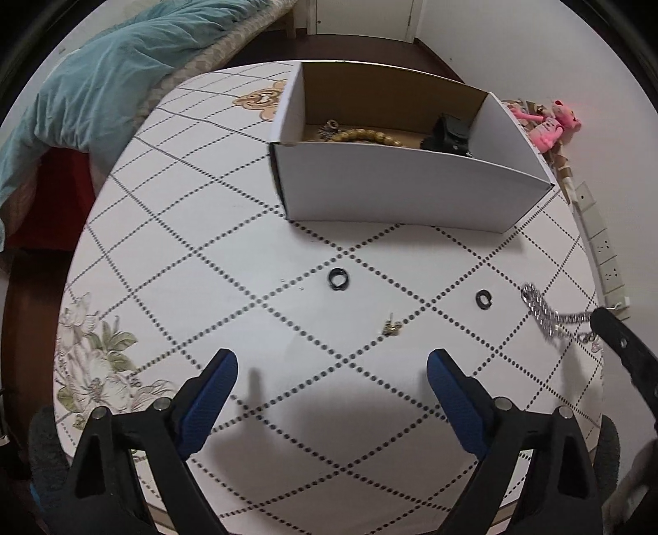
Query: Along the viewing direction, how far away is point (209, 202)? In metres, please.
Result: 0.178m
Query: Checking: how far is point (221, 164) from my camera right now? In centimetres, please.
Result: 19.3cm
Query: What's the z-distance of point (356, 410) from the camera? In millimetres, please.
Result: 131mm
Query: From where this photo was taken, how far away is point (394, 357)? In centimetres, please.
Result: 14.3cm
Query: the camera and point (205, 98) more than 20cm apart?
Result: yes
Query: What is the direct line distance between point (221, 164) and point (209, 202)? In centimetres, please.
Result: 4.4cm
